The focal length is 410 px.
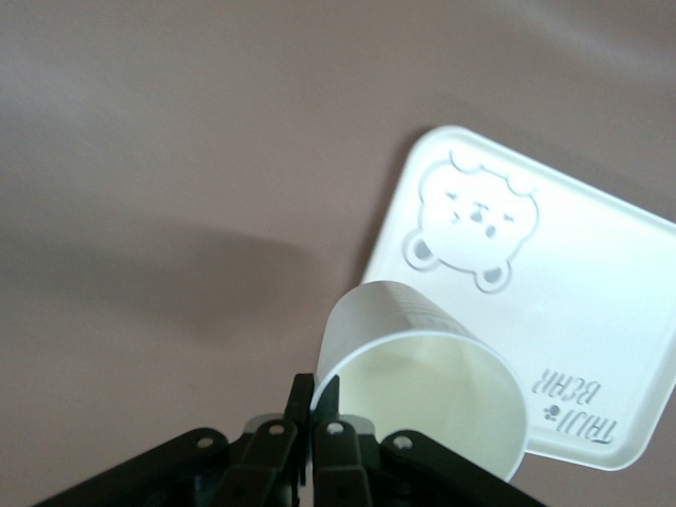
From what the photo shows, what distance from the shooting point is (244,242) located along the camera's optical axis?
27.8cm

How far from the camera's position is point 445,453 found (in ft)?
0.346

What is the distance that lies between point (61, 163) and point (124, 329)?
0.365ft

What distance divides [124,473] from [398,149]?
247mm

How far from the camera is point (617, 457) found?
14.78 inches

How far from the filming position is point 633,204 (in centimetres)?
33.3

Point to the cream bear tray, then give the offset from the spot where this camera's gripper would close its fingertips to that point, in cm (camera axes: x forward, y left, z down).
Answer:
(592, 286), offset (17.1, -21.7, -3.9)

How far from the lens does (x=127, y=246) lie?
0.264 metres

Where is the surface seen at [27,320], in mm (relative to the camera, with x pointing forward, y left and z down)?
(260, 201, 40)

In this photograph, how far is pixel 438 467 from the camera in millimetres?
100

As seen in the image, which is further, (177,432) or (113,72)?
(177,432)

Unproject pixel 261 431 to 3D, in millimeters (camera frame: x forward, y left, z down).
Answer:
(118, 23, 50)

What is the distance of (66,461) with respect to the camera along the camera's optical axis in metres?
0.281

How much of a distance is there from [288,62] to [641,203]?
11.88 inches

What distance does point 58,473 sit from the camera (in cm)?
28.1

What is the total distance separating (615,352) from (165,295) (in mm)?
371

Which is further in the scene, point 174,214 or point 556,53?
point 556,53

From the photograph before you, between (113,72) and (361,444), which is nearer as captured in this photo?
(361,444)
